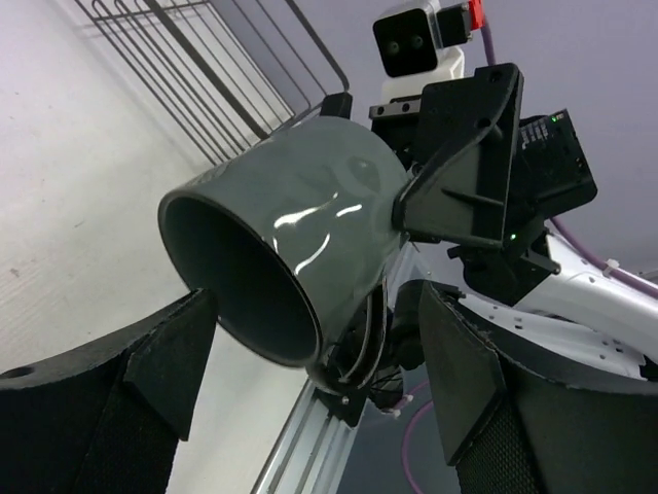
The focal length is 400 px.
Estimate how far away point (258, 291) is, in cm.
20.3
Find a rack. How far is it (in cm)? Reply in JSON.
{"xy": [239, 71], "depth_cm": 57.8}
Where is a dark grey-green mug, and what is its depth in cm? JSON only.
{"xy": [282, 228], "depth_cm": 14.0}
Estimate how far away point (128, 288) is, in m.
0.350
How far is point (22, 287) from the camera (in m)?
0.292
